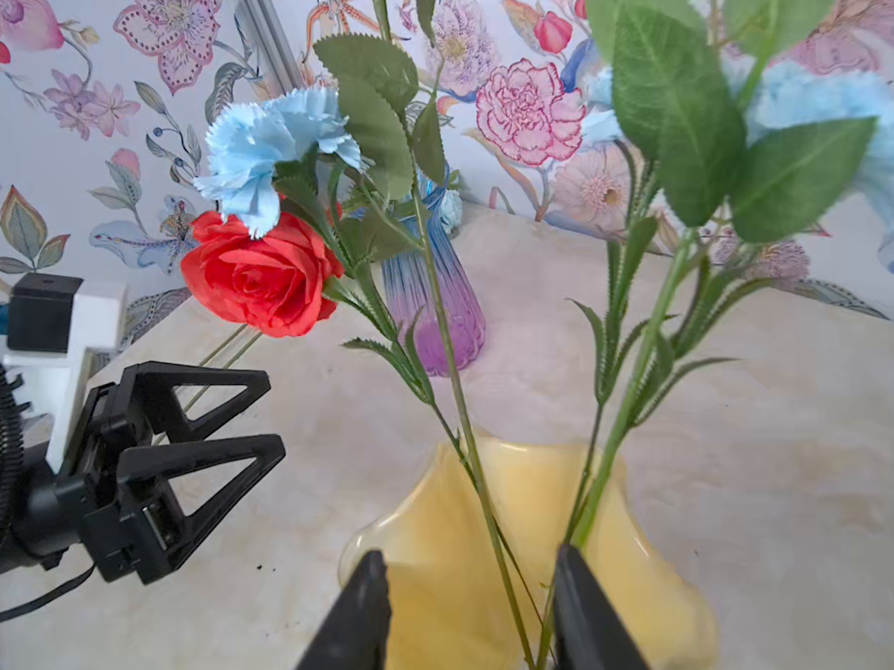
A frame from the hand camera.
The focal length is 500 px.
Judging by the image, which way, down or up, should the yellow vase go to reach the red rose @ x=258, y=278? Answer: up
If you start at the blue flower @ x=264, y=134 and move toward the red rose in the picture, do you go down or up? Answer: down
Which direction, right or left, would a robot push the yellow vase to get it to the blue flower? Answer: left
